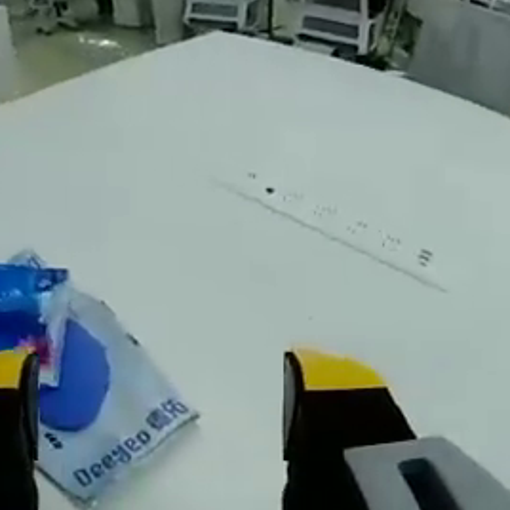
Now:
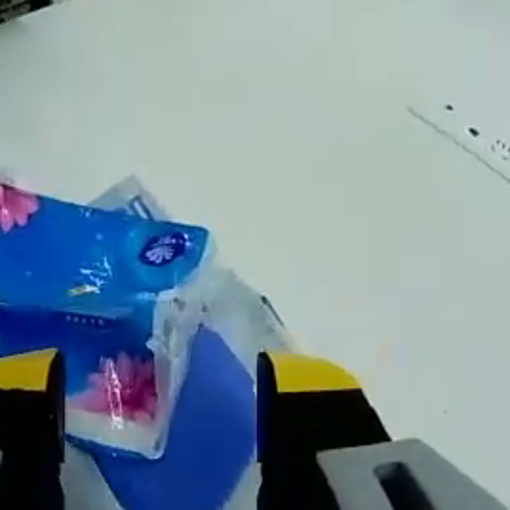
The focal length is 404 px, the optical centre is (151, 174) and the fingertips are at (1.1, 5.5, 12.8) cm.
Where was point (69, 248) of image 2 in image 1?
out of view
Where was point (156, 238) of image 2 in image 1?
[42, 276]
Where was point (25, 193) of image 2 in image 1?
out of view
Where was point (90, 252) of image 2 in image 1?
[8, 288]
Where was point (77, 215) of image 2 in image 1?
out of view
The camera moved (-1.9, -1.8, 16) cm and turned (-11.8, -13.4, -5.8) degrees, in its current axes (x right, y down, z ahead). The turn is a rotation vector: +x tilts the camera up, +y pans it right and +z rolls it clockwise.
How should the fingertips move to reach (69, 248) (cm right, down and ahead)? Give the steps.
In image 1: out of view, so can't triangulate
Depth ≈ 18.1 cm
Right of the camera ≈ -3.8 cm
Down from the camera ≈ 3.4 cm
Offset = (right, down, depth) − fingertips = (-3.8, 3.4, 18.1) − (1.1, 5.5, 12.8) = (-4.9, -2.1, 5.3) cm
If I closed now, would that point be between the fingertips? no
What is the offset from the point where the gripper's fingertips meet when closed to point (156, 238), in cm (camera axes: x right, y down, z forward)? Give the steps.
In image 1: (42, 276)
Lens distortion: too large to triangulate
Depth ≈ 17.7 cm
Right of the camera = (x − centre x) × depth / focal length = (156 − 151) × 17.7 / 404 = 0.2 cm
Down from the camera = (y − centre y) × depth / focal length = (238 − 174) × 17.7 / 404 = 2.8 cm
Offset = (right, down, depth) − fingertips = (0.2, 2.8, 17.7) − (1.1, 5.5, 12.8) = (-0.9, -2.7, 4.9) cm
If I closed now, would that point be between the fingertips? no
